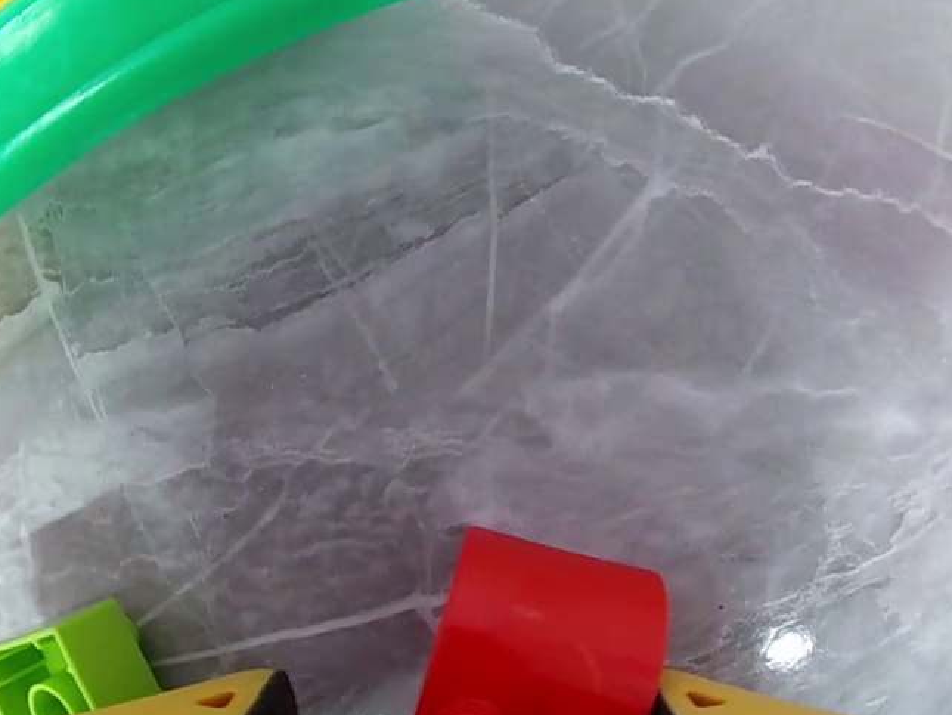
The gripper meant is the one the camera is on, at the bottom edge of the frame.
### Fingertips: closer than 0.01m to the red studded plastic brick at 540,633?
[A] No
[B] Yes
[A] No

